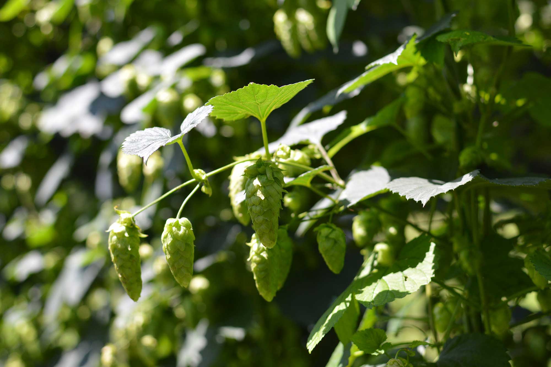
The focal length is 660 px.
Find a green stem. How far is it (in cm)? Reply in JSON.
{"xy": [190, 181], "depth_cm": 32.2}
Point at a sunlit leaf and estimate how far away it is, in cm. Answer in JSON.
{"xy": [254, 101], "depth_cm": 31.3}
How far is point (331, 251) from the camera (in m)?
0.329
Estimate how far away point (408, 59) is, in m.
0.373
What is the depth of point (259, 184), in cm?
28.8
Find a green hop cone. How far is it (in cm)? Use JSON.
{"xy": [264, 199], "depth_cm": 28.6}
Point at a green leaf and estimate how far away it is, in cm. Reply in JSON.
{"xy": [381, 284], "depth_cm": 32.9}
